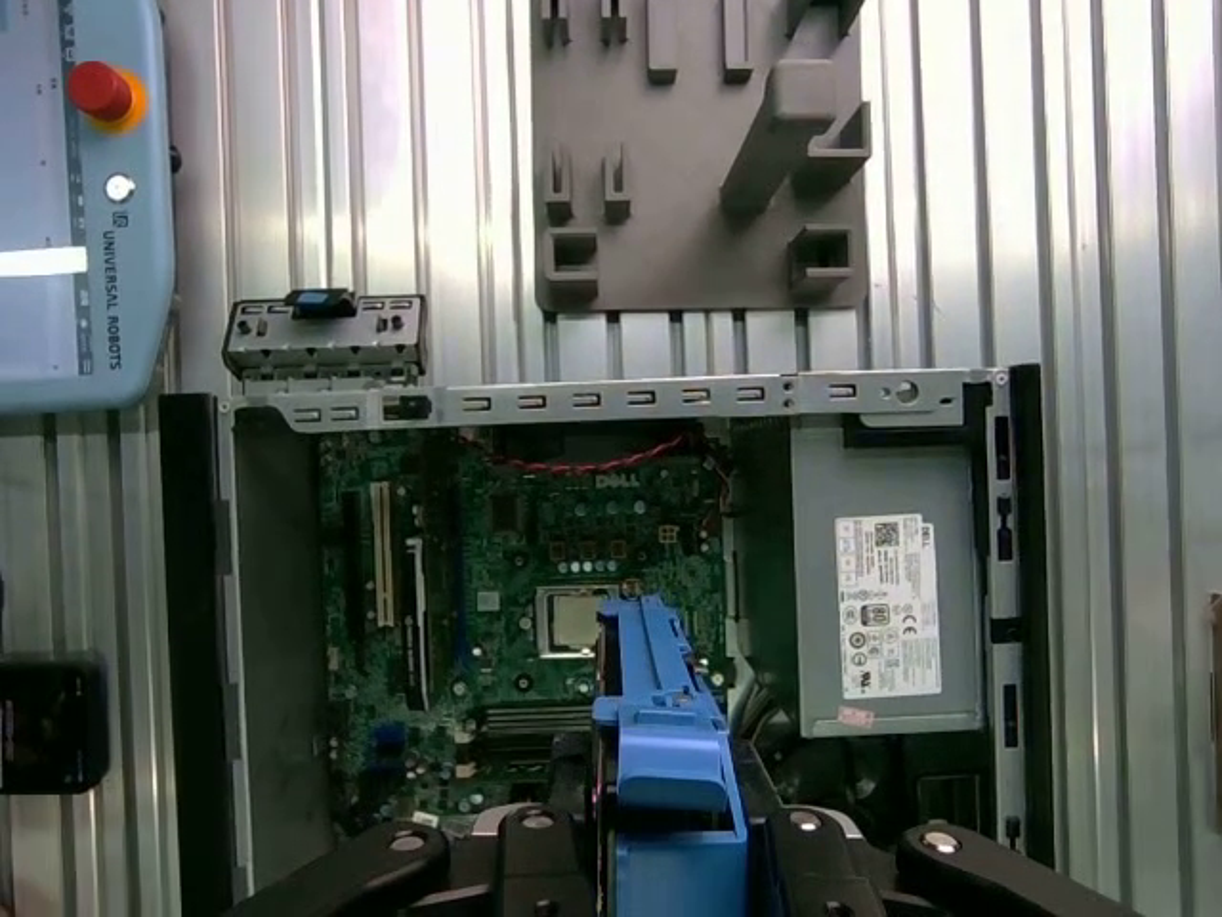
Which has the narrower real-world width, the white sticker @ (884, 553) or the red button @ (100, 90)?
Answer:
the red button
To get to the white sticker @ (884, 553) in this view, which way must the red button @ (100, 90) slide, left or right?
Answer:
right
